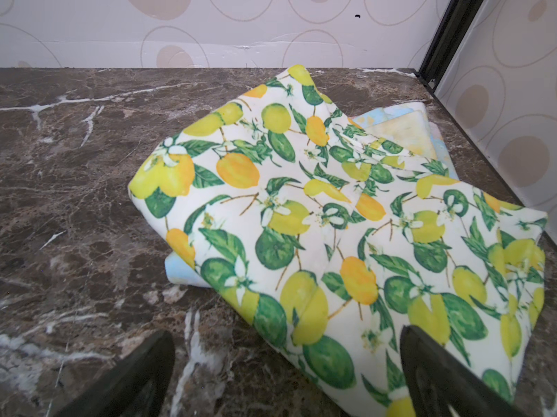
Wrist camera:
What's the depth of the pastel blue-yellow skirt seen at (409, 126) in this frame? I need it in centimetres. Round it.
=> 21
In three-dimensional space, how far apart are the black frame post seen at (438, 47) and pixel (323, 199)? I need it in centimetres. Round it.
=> 39
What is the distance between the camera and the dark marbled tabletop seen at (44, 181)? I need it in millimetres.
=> 221
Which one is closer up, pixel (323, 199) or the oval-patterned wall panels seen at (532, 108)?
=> pixel (323, 199)
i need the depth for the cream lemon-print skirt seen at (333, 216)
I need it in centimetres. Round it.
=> 14
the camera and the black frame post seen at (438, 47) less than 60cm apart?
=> yes
